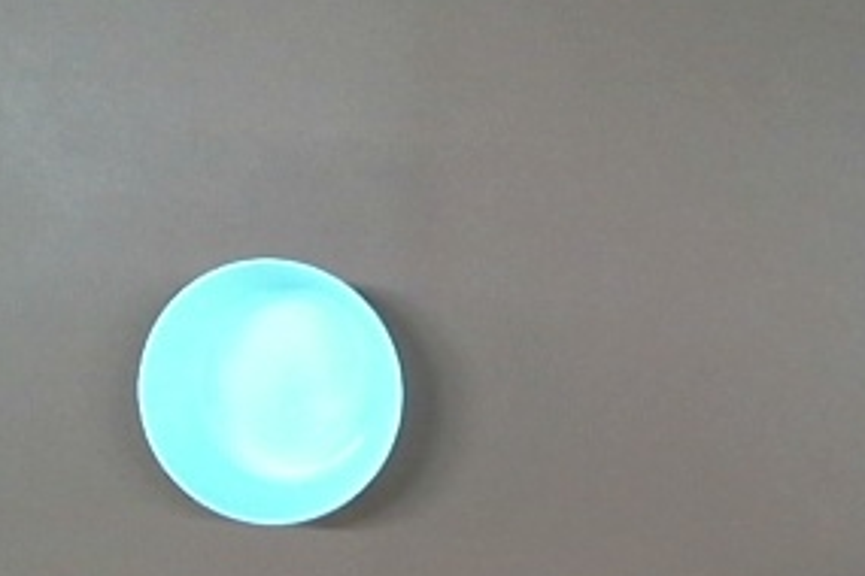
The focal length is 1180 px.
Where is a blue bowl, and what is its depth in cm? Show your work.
Location: (268, 368)
Edges: (138, 391), (402, 391)
Size in pixels = 402 - 138 = 264 px
Actual size: about 12.0 cm
Depth = focal length * actual size / size in pixels = 1180 * 12.0 / 264 = 53.6 cm
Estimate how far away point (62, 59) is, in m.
0.563
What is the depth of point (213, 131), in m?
0.561
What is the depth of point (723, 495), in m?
0.560
